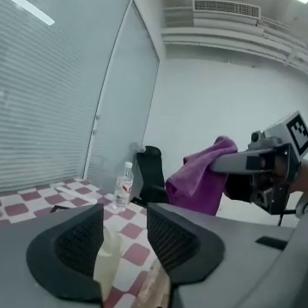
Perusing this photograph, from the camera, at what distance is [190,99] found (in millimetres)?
1867

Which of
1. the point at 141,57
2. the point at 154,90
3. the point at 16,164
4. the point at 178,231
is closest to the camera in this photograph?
the point at 178,231

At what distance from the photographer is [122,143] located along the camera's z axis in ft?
4.21

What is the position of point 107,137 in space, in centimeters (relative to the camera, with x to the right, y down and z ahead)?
(-37.7, -13.2, 100.4)

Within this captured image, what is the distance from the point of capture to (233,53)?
1814 mm

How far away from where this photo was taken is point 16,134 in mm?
347

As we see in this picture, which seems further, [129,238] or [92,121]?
[92,121]

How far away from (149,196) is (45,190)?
1163 mm

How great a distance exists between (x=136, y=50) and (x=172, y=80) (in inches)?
36.47

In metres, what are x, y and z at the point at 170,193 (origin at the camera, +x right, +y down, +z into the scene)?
(0.023, 0.054, 0.177)

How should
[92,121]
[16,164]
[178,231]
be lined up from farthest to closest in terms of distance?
[92,121]
[16,164]
[178,231]

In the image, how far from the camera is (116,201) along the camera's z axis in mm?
553

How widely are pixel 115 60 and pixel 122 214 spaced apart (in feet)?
3.45

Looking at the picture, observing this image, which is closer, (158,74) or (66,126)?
(66,126)

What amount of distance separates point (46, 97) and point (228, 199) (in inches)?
94.61

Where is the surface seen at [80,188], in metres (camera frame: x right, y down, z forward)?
(-0.405, 0.203, 0.643)

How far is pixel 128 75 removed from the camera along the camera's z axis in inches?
41.60

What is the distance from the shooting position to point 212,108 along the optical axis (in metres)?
1.85

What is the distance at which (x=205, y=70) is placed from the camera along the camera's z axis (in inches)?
73.21

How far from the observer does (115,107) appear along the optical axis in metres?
1.00

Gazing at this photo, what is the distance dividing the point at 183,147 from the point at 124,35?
156.3 centimetres

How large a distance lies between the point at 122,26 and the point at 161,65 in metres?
1.26

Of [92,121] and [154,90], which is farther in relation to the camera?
[154,90]
